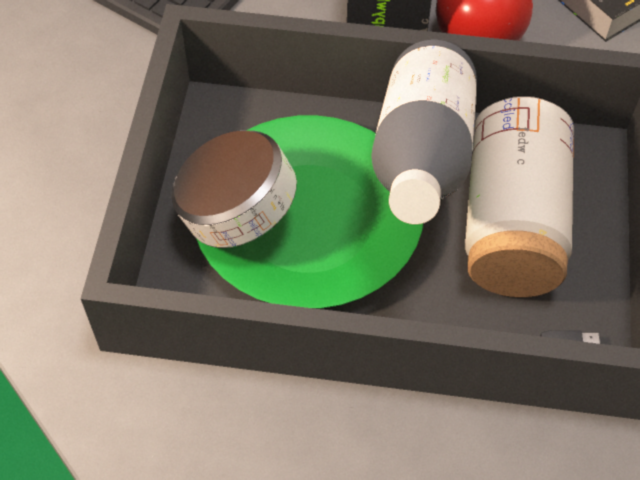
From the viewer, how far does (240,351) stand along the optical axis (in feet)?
2.360

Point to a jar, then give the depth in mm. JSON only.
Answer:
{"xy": [520, 197], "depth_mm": 729}

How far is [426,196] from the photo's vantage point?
0.637m

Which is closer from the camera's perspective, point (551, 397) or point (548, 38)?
point (551, 397)

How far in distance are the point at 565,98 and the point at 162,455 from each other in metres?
0.405

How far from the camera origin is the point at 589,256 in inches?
31.06

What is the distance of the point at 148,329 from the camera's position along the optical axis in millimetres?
710

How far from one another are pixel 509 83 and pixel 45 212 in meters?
0.366

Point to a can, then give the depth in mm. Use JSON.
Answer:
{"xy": [234, 188], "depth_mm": 733}

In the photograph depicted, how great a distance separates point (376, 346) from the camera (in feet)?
2.250

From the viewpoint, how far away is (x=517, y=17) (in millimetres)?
847

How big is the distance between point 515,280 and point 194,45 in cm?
30.9

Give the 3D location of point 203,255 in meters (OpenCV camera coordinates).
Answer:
(-0.085, 0.011, 0.788)

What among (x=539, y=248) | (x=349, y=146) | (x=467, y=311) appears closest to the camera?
(x=539, y=248)

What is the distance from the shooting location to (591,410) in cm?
72.2

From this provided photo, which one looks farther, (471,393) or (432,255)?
(432,255)

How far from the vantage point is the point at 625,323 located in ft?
2.492

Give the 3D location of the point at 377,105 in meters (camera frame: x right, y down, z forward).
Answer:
(0.046, -0.108, 0.863)

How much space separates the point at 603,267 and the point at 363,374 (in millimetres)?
200
